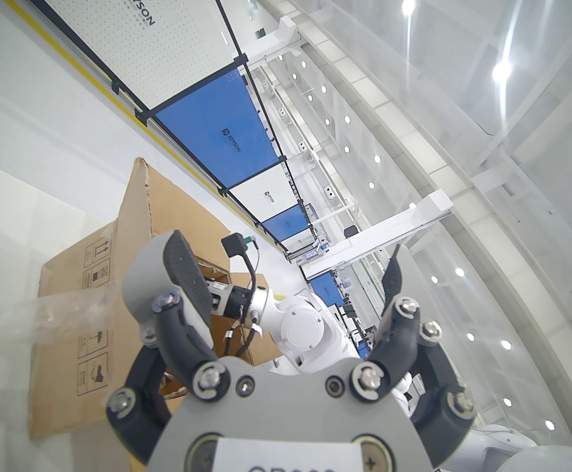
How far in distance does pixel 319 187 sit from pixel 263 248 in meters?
5.915

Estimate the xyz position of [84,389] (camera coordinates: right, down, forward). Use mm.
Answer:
(-201, 150, 188)

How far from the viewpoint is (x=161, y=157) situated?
2042mm

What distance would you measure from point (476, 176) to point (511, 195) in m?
1.249

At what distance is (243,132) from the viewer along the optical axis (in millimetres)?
2564

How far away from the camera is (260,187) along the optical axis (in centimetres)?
358.2

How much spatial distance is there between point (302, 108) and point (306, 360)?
11921mm

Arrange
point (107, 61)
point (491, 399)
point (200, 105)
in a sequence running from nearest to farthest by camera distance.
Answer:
1. point (107, 61)
2. point (200, 105)
3. point (491, 399)

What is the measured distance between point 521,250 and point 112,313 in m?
9.038

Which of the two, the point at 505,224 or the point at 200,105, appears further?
the point at 505,224

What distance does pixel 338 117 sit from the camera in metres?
9.487

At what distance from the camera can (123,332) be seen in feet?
0.679

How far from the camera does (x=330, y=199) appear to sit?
30.955 feet

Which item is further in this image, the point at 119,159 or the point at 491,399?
the point at 491,399

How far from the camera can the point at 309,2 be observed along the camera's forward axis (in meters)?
8.741

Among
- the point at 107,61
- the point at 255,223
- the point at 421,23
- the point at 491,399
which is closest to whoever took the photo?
the point at 107,61

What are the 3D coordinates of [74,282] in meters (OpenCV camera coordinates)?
(-0.285, 0.061, 0.264)

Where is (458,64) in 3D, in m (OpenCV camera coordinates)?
(4.937, -5.081, 5.786)

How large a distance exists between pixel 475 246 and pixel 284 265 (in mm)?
6186

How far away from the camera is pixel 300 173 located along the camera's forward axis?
9743mm

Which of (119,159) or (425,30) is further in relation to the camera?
(425,30)

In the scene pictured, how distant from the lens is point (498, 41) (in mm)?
4669

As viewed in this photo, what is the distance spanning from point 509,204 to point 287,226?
7.202m
